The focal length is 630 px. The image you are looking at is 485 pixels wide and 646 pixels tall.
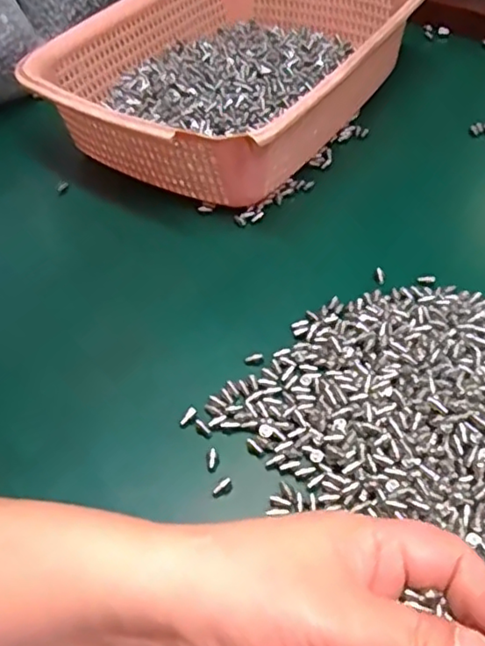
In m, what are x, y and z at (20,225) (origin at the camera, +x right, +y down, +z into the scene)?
(-0.215, -0.095, 0.617)

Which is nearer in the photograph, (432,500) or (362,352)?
(432,500)

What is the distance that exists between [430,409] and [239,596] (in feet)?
0.470

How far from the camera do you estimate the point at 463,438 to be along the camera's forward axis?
0.286 meters

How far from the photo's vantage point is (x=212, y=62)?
50.2 cm

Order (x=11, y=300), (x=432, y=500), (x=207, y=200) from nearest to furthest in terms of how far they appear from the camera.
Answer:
(x=432, y=500), (x=207, y=200), (x=11, y=300)

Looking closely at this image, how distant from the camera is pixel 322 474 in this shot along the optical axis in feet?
0.963

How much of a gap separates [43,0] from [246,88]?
23.4 centimetres

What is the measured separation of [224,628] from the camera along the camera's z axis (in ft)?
0.645

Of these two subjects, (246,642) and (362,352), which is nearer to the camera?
(246,642)

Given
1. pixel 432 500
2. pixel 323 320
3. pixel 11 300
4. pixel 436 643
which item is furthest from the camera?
pixel 11 300

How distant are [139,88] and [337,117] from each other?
0.545ft

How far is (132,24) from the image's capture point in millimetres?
514

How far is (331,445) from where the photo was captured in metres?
0.300

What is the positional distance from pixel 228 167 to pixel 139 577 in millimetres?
261

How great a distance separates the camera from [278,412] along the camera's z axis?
318 millimetres

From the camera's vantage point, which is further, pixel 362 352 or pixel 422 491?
pixel 362 352

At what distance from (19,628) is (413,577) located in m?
0.135

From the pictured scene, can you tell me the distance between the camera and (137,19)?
0.515 metres

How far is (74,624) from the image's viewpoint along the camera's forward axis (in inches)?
8.36

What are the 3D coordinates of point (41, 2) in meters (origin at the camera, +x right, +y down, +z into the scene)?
(-0.181, -0.290, 0.571)

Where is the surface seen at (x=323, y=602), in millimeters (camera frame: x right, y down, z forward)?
(25, 87, 195)
